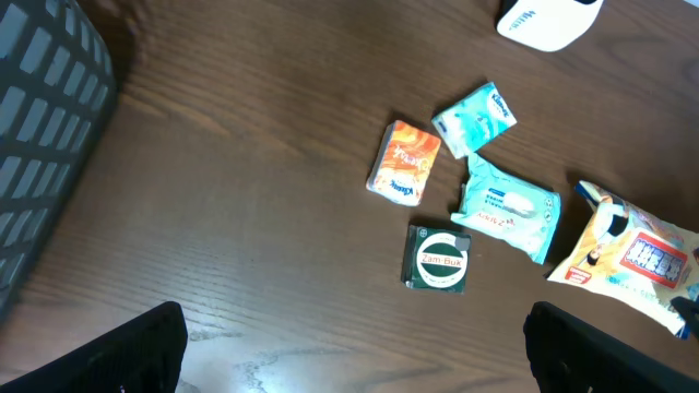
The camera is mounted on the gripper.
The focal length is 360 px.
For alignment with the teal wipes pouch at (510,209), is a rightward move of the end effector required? Yep.
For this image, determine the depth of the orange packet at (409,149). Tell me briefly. Around 0.351 m.
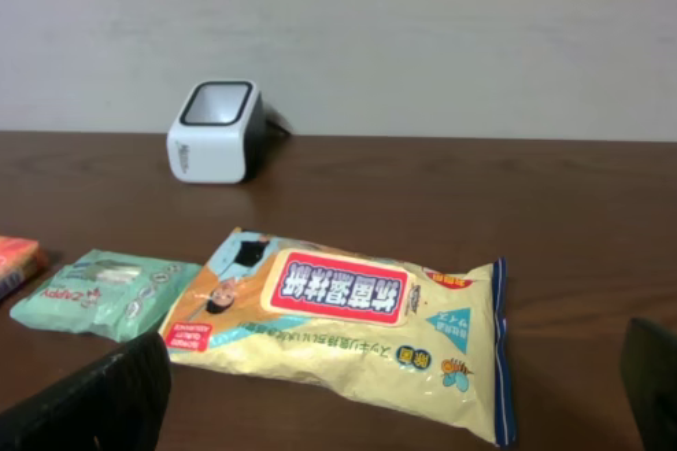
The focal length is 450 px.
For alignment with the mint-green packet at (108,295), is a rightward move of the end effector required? Nope.
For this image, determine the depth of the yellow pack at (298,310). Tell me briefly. Around 0.271 m.
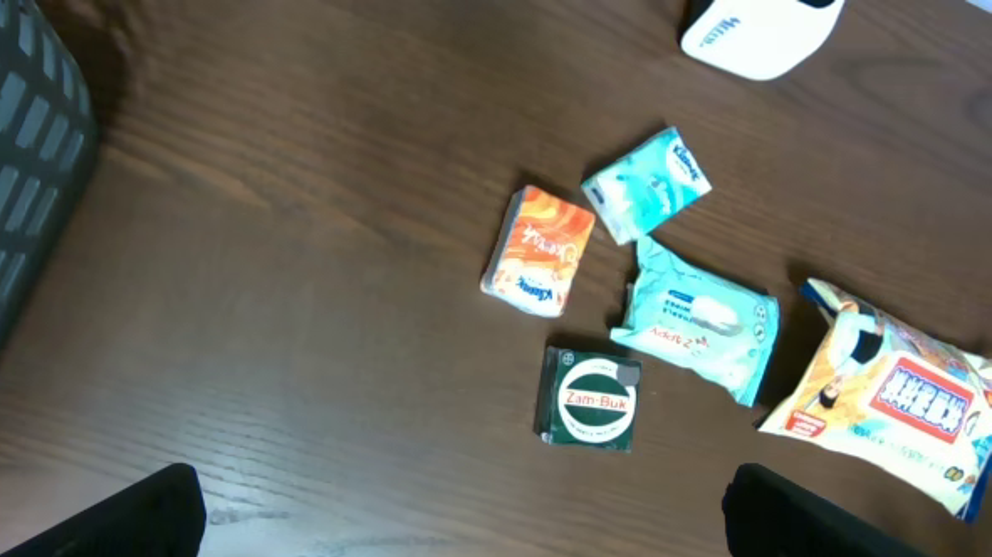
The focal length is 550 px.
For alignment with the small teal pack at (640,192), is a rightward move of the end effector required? Yep.
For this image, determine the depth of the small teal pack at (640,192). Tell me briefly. Around 0.367 m.
